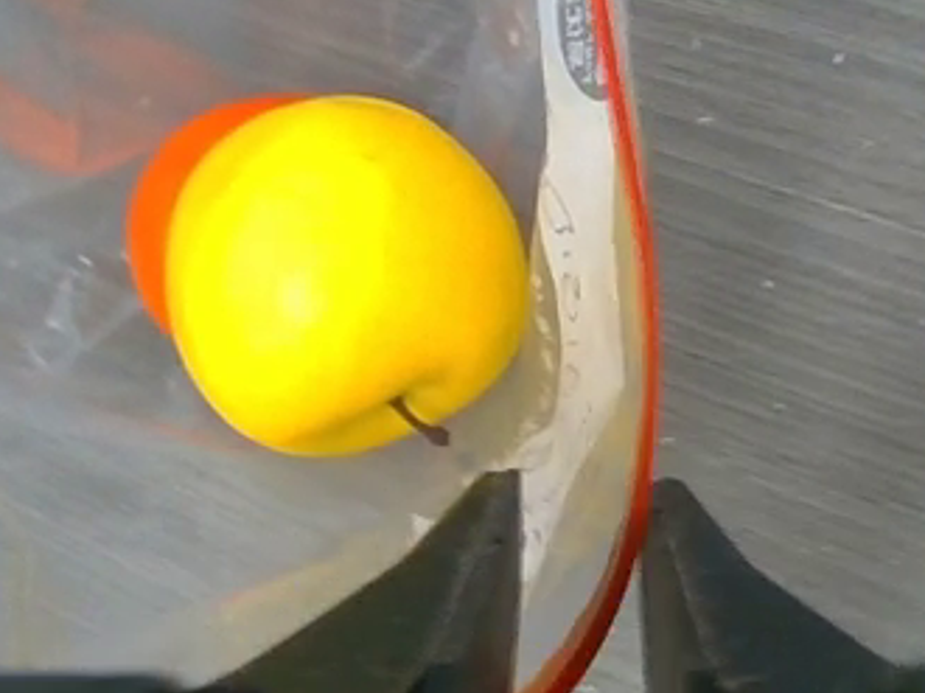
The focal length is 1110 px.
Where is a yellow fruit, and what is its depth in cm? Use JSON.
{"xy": [343, 245], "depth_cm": 23.0}
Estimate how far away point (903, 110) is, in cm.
31.7
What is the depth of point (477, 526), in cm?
12.2
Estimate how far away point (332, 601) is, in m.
0.34
